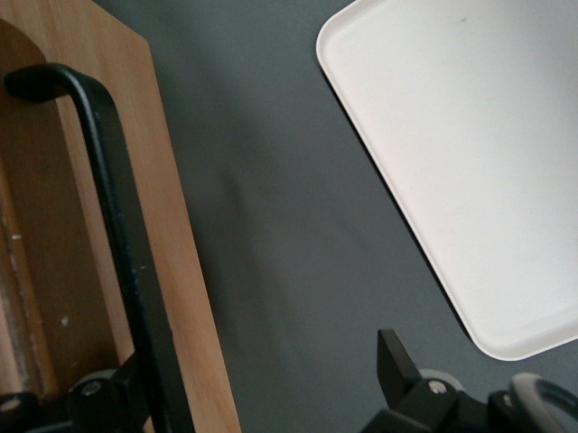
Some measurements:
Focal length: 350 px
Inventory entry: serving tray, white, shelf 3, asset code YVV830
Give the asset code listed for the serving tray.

The asset code listed for the serving tray is YVV830.

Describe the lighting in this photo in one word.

Dim

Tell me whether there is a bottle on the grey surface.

No, there is no bottle on the grey surface.

Say whether the cream tray at pixel (470, 161) is located less than 100 mm from the camera that shot this. Write 1 for yes and 0 for no.

0

distance the cream tray at pixel (470, 161) and the point at (190, 115)
Use mm.

About 303 mm

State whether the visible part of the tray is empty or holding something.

Empty

